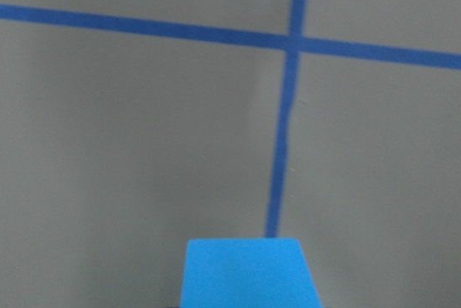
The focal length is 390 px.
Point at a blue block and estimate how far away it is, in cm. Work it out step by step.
Pixel: (237, 279)
Edge pixels: (184, 278), (312, 278)
Size in pixels = 312 - 184 = 128 px
Real size ≈ 4.9 cm
Depth = focal length × real size / size in pixels = 390 × 4.9 / 128 = 14.9 cm
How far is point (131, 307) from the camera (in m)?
0.320
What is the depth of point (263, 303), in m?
0.141
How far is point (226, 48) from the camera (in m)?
0.264
